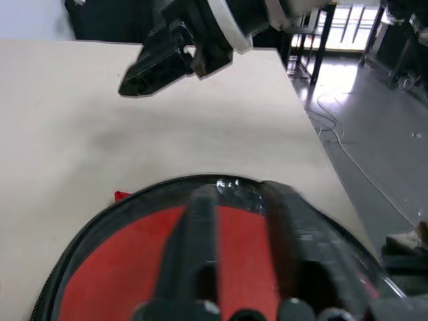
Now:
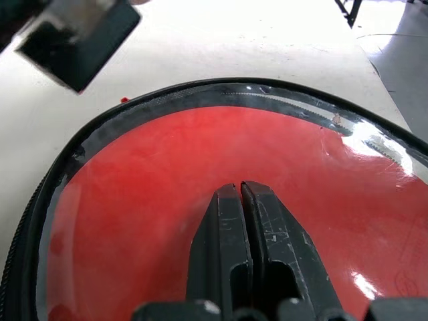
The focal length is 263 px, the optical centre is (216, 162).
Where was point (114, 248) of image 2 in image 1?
out of view
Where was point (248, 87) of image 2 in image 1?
[210, 186]
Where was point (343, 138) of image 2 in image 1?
hidden
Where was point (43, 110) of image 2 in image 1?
[26, 204]
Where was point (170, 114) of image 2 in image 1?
[143, 214]
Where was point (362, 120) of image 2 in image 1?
hidden
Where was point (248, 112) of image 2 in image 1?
hidden
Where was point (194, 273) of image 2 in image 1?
on the gripper
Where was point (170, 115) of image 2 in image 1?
[143, 215]
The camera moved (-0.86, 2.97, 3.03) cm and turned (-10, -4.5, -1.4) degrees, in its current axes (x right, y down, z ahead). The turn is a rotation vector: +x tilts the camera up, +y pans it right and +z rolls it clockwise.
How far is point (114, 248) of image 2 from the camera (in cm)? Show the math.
In image 1: out of view, so can't triangulate
Depth by eye ≈ 9.4 cm
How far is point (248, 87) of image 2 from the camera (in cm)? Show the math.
In image 1: (210, 186)
Lens distortion: small
Without the rotation = (210, 186) rotated by (10, 4.5, 1.4) degrees = (231, 140)
Shift in y = 140 - 87 = 53 px
Pixels from centre = 140 - 162 = -22 px
Depth = (focal length × move down - pixels from centre × move ahead) / shift = (263 × 2.97 - (-22) × 3.03) / 53 = (781.11 - (-66.66)) / 53 = 847.77 / 53 = 16.0 cm
